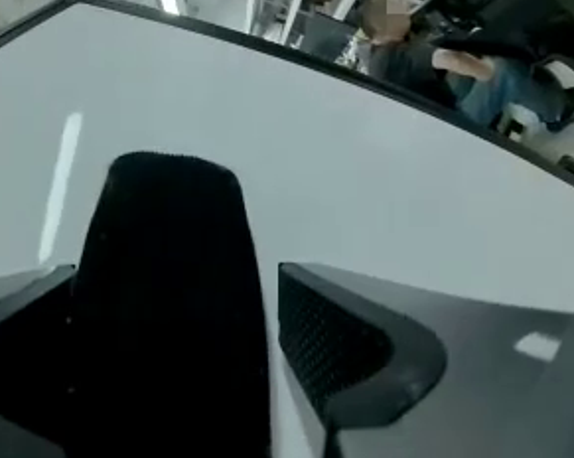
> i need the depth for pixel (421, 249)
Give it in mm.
179
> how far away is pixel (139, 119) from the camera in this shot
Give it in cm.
13.8
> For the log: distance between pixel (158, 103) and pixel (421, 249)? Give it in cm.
17.2
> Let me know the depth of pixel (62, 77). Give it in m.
0.127
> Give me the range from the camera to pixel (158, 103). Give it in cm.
14.9
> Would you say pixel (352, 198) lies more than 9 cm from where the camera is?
Yes
